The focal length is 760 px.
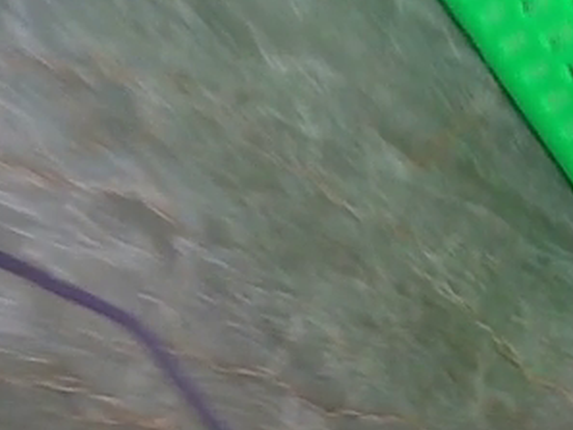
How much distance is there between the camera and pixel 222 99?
15.1 cm

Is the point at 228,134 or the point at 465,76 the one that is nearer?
the point at 228,134

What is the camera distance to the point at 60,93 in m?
0.140

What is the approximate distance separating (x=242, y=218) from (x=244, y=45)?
0.036 m

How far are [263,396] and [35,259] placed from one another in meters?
0.048

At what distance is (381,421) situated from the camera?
0.482 feet

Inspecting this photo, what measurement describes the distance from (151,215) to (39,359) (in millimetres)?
33

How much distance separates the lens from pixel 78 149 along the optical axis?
0.455 ft

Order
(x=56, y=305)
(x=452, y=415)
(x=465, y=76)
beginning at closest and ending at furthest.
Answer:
(x=56, y=305) < (x=452, y=415) < (x=465, y=76)

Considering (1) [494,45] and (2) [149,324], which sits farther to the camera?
(1) [494,45]

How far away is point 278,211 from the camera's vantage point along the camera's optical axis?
150 millimetres

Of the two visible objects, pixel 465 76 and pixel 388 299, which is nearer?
pixel 388 299

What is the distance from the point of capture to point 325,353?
5.76 inches

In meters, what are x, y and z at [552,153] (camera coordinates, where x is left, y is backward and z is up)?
(-0.060, -0.171, 0.014)

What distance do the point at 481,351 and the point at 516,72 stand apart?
59 millimetres

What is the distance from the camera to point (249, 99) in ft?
0.504

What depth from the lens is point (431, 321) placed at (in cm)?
15.7

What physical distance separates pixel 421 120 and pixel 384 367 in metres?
0.055

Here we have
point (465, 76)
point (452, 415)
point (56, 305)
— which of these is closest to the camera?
point (56, 305)

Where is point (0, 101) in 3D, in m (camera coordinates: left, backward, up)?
(0.051, -0.136, 0.020)

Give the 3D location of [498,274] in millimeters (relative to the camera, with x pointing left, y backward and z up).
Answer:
(-47, -165, -13)

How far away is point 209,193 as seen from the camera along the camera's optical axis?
14.6 centimetres

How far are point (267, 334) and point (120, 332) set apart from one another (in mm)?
28
